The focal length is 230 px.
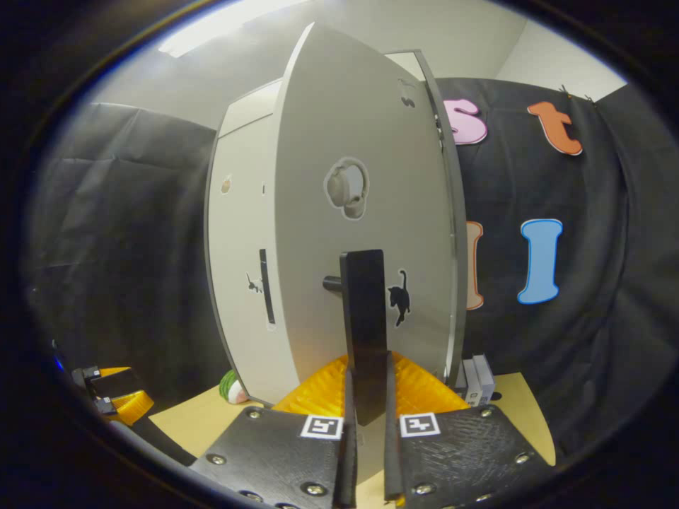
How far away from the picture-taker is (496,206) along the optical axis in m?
0.45

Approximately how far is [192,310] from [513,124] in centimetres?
103.2

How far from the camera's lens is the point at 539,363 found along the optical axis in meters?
0.44

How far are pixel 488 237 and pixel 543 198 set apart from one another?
0.22 meters

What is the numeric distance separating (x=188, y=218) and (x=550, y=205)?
3.006 feet

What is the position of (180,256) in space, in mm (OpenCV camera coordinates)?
(-397, 2, 458)

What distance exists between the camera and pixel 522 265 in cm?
43.7

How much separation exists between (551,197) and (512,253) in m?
0.22

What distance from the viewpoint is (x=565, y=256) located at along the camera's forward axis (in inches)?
14.87

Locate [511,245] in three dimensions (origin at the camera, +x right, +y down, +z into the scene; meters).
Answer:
(0.424, -0.028, 0.443)

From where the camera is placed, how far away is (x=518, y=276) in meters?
0.44

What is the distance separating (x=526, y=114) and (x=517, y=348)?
32.04 inches

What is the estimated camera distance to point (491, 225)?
1.498 feet

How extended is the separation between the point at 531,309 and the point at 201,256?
872mm

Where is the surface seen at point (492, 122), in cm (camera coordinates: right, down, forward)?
(39.9, -42.3, 41.2)

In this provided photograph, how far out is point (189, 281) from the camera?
47.0 centimetres

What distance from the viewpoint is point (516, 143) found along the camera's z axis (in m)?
0.40

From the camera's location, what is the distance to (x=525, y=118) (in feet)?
1.20
